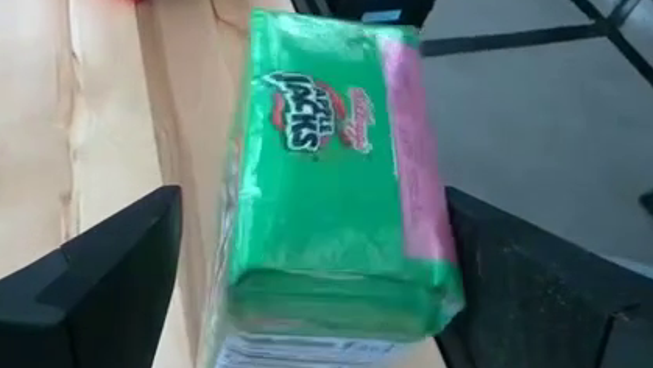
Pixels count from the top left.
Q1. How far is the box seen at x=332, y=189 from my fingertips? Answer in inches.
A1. 0.8

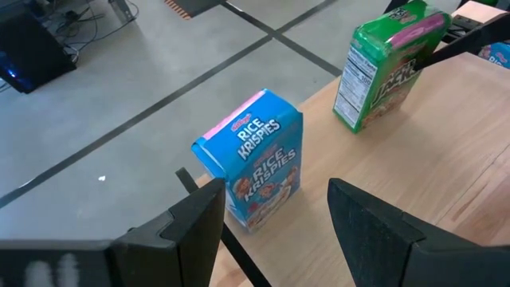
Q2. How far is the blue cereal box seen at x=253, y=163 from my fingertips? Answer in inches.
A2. 2.4

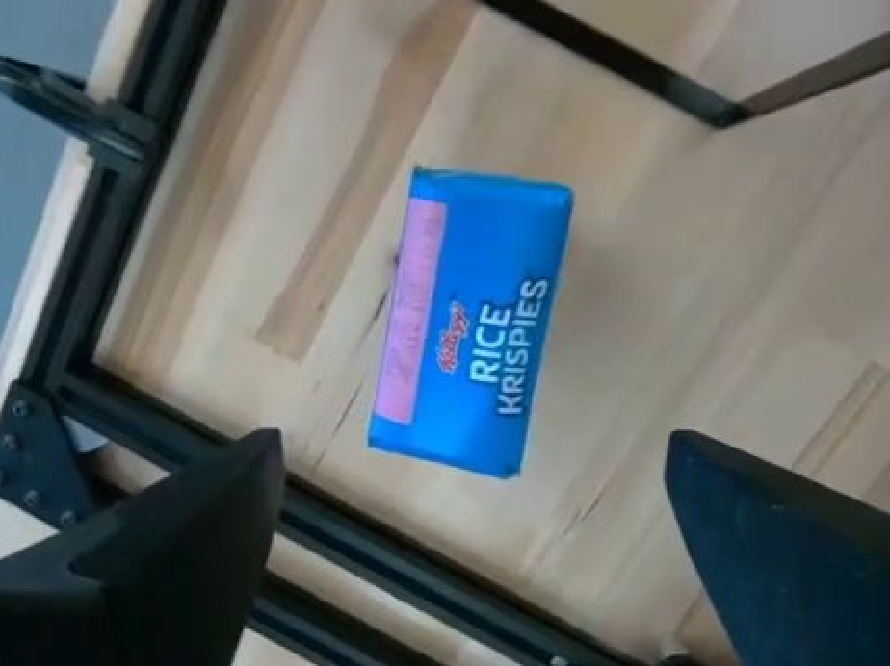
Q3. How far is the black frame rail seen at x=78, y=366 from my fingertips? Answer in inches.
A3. 10.0

